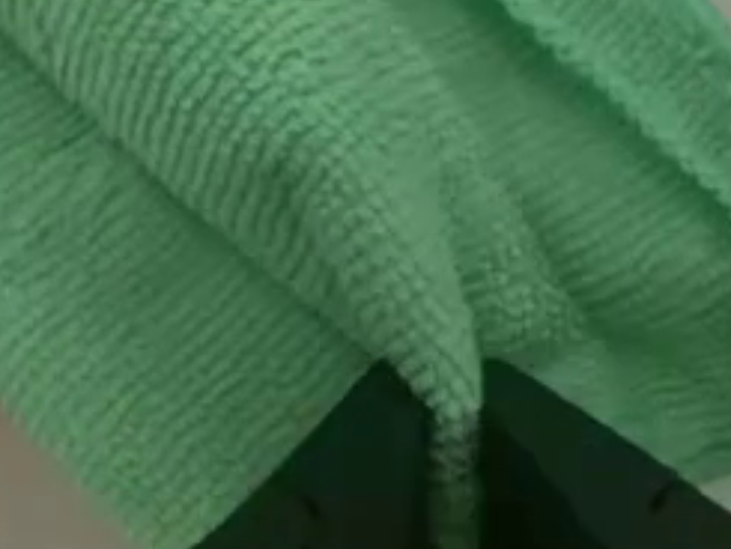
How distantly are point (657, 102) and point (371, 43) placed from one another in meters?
0.037

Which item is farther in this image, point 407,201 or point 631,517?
point 407,201

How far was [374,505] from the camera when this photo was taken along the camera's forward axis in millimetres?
71

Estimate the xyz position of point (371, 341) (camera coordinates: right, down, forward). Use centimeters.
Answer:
(0.1, 0.7, 10.4)

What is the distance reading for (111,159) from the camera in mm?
117

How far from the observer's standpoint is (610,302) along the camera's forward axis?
118 millimetres

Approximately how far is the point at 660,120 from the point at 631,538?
0.066 metres

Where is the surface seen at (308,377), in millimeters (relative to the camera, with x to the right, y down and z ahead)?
(-7, 12, 114)

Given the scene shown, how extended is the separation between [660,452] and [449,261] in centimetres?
3.6

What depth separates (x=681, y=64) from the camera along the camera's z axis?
11.9 centimetres

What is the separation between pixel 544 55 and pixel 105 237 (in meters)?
0.058

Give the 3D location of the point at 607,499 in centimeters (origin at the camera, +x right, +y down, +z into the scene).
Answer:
(1.8, 1.7, 7.3)

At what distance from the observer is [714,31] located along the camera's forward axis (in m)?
0.119

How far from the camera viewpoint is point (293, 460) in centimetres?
7.9

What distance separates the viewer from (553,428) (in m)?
0.086

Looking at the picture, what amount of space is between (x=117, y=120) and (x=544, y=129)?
0.051 metres

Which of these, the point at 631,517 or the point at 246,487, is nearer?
the point at 631,517

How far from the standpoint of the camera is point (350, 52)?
0.109 m

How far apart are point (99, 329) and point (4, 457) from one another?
0.071ft

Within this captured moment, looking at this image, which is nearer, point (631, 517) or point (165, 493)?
point (631, 517)

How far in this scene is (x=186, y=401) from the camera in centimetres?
11.5
